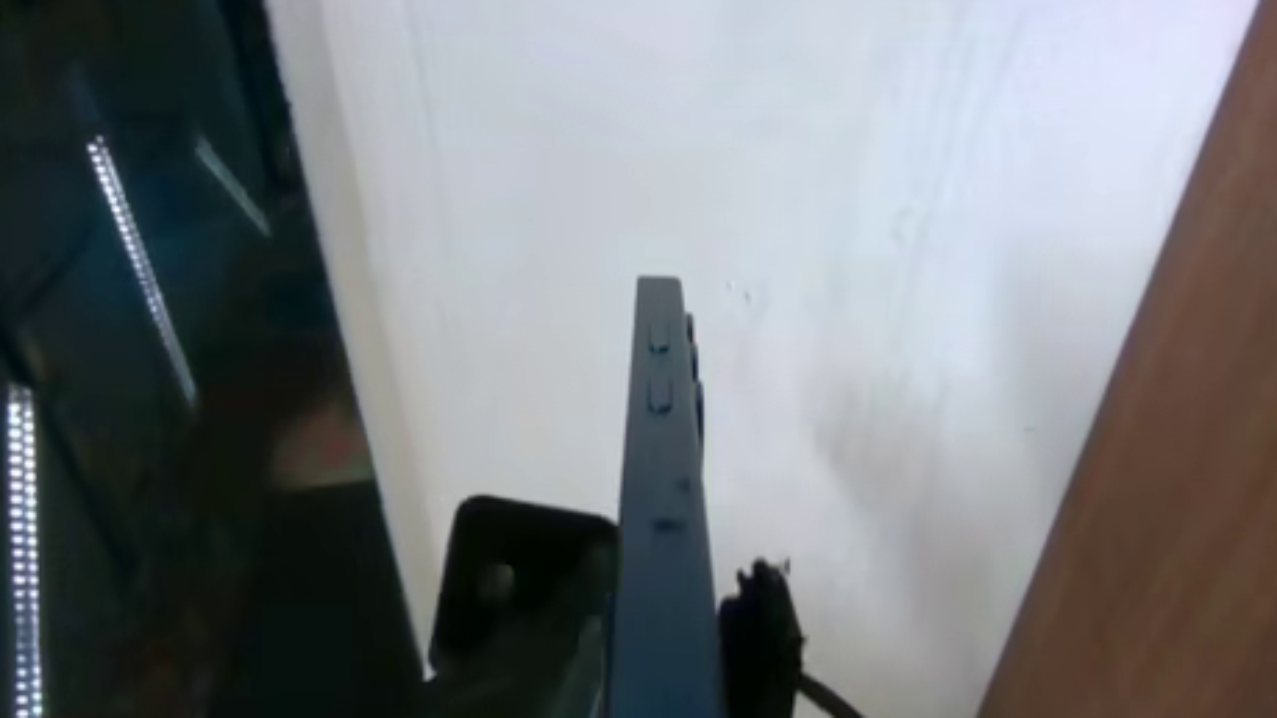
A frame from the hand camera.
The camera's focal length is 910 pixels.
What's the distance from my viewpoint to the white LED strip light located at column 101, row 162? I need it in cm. 156.6 cm from the camera.
